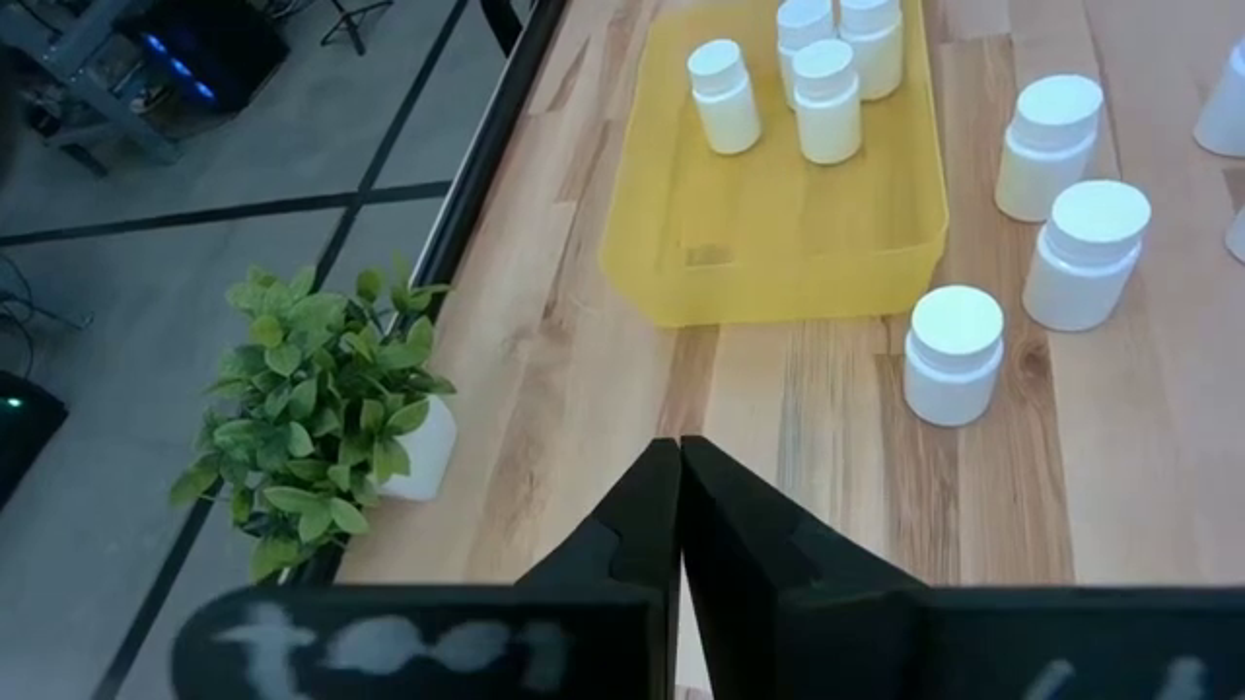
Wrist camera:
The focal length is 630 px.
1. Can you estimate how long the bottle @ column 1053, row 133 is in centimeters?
7.5 cm
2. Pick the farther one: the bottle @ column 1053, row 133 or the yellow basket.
The yellow basket
